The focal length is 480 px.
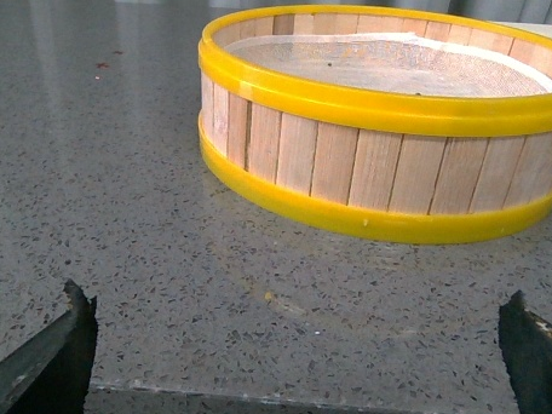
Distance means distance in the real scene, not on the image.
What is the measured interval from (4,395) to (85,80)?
38.0 centimetres

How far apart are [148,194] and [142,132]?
0.270 ft

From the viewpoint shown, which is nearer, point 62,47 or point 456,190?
point 456,190

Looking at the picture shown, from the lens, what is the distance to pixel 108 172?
26.4 centimetres

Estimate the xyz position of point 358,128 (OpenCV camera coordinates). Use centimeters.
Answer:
(3.3, -3.1, 19.8)

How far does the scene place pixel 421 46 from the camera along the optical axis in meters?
0.376

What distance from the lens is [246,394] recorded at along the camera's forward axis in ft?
0.481

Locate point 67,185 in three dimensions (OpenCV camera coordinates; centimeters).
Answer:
(-11.0, -1.1, 24.8)

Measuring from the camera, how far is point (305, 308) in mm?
181

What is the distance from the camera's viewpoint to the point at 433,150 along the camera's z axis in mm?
199

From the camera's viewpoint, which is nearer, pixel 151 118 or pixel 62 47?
pixel 151 118

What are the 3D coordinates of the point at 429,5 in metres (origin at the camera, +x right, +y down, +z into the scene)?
(0.219, -0.288, 0.707)

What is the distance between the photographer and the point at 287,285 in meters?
0.191

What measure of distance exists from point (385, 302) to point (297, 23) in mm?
251

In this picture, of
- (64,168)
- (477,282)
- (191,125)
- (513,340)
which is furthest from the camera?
(191,125)

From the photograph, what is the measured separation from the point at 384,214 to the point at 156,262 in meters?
0.100

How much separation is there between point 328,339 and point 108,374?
0.074 meters

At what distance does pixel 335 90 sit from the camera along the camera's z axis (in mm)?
196

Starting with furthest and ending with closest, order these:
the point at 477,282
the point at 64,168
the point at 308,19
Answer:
the point at 308,19, the point at 64,168, the point at 477,282

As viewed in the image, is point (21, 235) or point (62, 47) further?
point (62, 47)

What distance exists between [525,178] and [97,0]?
0.728 meters

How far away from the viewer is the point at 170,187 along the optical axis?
0.253 m

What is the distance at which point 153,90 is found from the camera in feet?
1.277
